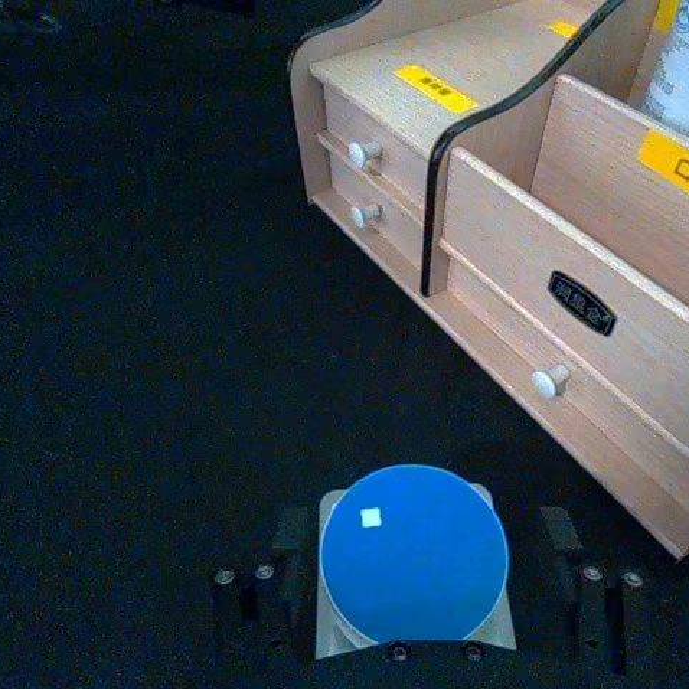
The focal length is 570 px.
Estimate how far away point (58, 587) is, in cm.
20.9
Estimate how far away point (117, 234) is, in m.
0.330
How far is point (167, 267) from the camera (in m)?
0.314
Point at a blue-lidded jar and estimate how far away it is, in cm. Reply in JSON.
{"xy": [417, 555], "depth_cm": 16.0}
